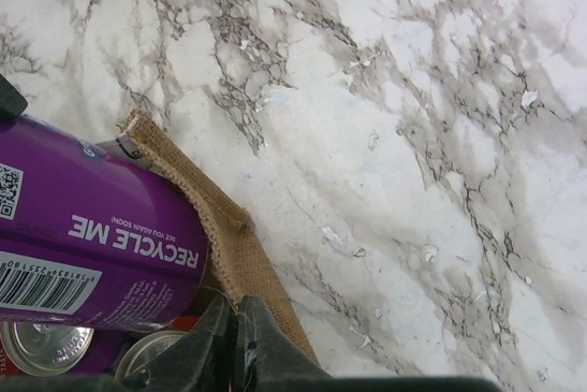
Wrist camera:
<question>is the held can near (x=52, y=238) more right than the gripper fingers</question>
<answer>No.</answer>
